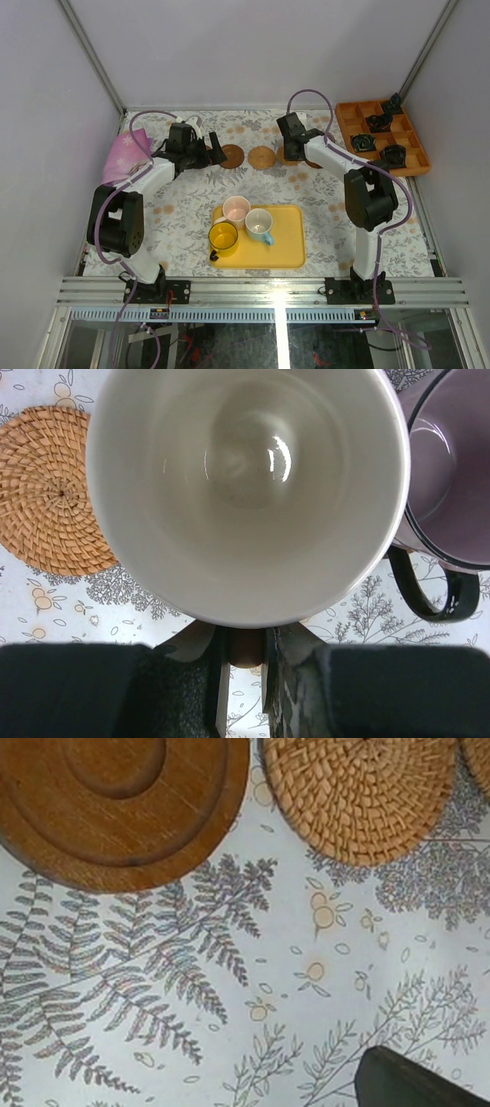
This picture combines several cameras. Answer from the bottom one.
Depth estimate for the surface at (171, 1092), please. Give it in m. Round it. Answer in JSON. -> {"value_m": 0.26}
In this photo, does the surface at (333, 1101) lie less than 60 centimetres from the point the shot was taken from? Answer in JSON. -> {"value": true}
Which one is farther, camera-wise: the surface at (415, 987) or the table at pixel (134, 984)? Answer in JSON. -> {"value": "surface at (415, 987)"}
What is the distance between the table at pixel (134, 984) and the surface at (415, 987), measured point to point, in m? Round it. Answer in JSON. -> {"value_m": 0.15}
